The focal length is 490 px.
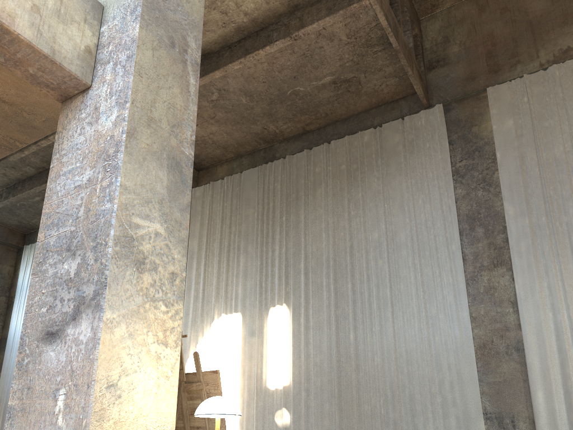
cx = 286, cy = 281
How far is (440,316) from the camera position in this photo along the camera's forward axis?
10.2 m

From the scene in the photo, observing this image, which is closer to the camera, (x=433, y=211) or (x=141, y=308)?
(x=141, y=308)

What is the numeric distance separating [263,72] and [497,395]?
8.66 metres

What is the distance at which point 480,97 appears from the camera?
11.2m

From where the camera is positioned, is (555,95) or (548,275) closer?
(548,275)

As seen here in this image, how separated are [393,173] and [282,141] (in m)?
3.82

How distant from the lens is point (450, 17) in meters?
12.3

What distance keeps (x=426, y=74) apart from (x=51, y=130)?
1015cm

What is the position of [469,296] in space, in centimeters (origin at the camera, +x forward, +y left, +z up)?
(1011, -377, -31)

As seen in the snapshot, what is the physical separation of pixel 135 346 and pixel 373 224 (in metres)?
9.43

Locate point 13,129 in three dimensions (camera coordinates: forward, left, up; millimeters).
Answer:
(4600, 2552, 1420)

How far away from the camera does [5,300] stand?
1920cm

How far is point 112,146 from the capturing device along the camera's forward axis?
9.75 ft

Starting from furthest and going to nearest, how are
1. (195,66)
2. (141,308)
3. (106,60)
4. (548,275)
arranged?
(548,275), (195,66), (106,60), (141,308)

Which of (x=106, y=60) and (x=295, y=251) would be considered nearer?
(x=106, y=60)

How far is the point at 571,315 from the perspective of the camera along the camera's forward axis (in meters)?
8.89

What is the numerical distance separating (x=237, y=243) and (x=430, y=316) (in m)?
5.79

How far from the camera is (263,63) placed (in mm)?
11233

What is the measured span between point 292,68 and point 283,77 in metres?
0.35

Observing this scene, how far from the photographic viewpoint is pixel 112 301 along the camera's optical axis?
2655 millimetres

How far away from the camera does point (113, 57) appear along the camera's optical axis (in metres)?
3.26

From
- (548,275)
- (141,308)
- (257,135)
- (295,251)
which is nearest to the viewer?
(141,308)

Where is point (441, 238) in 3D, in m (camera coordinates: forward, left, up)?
(10.60, -3.35, 0.92)
